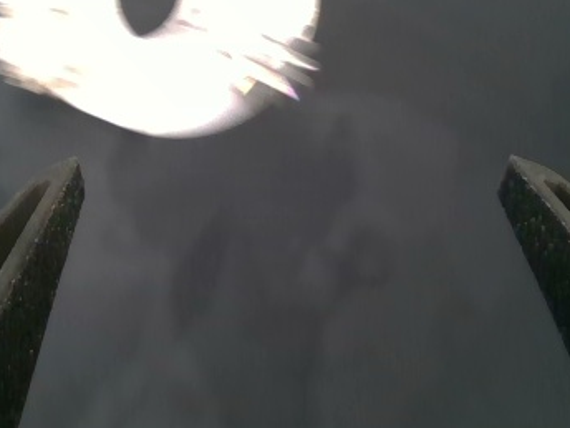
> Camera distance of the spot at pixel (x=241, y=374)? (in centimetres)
33.9 centimetres
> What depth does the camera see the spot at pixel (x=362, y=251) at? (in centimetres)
32.3 centimetres
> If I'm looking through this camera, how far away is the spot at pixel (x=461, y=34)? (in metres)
0.293 metres
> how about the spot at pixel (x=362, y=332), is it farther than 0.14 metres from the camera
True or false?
true
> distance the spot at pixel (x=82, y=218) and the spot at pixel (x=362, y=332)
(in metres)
0.182 metres
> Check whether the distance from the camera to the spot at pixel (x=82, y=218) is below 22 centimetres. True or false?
false
